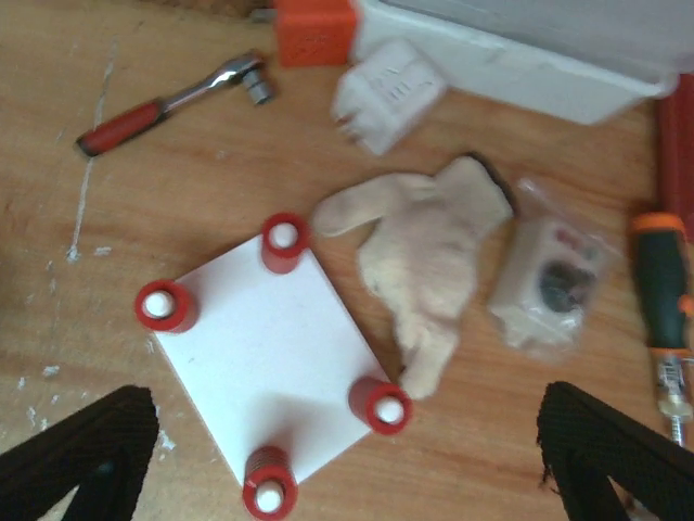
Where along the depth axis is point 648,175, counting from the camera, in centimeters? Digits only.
40.3
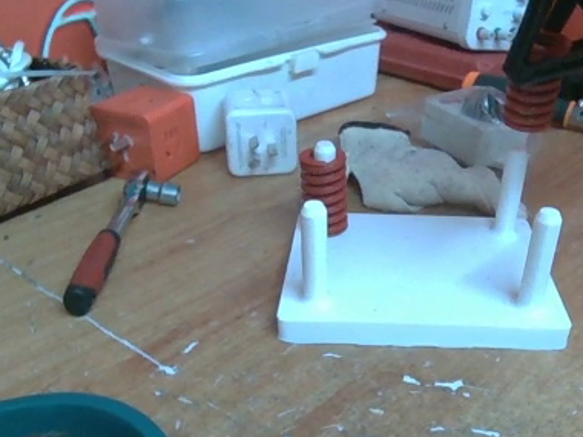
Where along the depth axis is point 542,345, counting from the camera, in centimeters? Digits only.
31.0
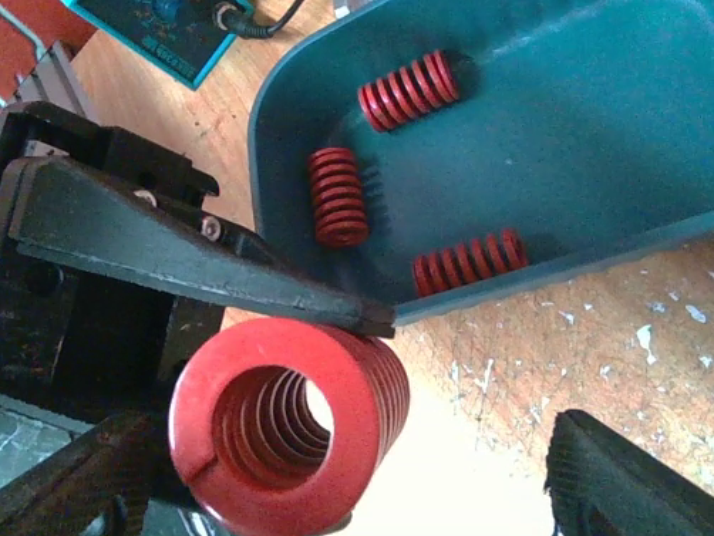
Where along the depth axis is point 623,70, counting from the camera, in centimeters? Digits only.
27.5
